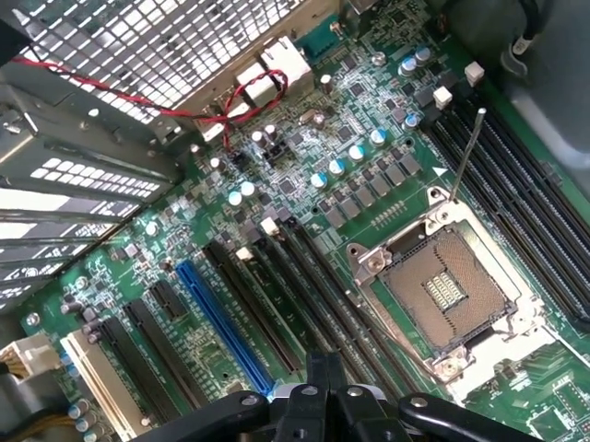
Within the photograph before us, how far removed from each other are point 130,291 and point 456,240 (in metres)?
0.20

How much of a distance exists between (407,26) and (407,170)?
0.283 feet

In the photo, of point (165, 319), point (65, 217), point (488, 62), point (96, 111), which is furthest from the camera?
point (165, 319)

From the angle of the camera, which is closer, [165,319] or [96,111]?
[96,111]

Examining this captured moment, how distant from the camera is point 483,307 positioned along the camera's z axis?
20.1 centimetres

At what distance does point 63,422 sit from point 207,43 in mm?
235

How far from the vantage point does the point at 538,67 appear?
0.17 metres

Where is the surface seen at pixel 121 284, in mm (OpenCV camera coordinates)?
(-109, 38, 228)

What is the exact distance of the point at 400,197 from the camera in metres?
0.21

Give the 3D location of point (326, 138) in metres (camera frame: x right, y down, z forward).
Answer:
(0.019, -0.051, 0.214)

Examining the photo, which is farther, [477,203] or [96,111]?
[477,203]

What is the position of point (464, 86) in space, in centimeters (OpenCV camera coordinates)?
(8.8, -7.2, 18.7)

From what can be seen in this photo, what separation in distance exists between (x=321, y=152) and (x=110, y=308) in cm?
16.4

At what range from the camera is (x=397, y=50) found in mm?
210

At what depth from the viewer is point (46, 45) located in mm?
116

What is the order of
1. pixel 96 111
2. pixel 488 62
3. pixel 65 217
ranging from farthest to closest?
pixel 488 62 > pixel 65 217 > pixel 96 111

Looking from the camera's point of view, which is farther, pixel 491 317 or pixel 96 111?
pixel 491 317

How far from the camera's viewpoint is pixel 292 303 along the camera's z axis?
8.37 inches

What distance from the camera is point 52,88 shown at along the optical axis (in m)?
0.13

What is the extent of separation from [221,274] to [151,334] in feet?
0.19

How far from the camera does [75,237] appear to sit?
0.20 m

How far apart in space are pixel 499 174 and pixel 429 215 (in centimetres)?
4.5

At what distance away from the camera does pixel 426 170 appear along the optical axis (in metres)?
0.21
